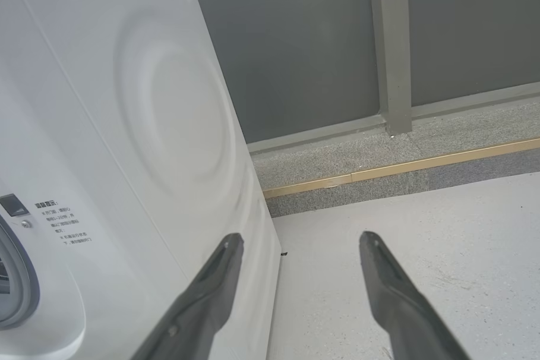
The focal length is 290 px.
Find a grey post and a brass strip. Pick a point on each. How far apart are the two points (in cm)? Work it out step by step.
Grey post: at (391, 112), depth ≈ 99.5 cm
Brass strip: at (520, 144), depth ≈ 86.4 cm
Gap in the image plane ≈ 38.0 cm
Depth gap = 99.5 - 86.4 = 13.1 cm
Straight-line distance = sqrt(gap in the image plane^2 + depth gap^2) = sqrt(38.0^2 + 13.1^2) = 40.2 cm
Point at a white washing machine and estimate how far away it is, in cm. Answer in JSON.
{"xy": [90, 182], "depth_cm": 24.9}
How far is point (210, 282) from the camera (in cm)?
8.6
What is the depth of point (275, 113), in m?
1.105
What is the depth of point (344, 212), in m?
0.954
